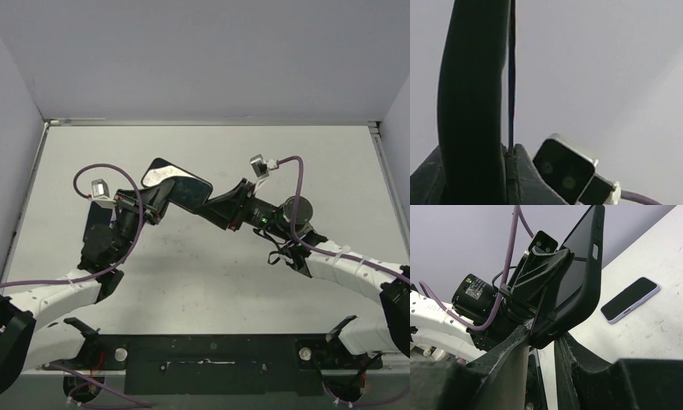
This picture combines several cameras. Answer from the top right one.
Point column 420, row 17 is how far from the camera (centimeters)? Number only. 86.7
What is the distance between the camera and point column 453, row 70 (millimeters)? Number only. 81
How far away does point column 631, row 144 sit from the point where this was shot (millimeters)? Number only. 896
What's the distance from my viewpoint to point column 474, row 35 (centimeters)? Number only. 8.6
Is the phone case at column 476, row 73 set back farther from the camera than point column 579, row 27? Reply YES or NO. NO
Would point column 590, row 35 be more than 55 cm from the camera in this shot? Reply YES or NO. YES
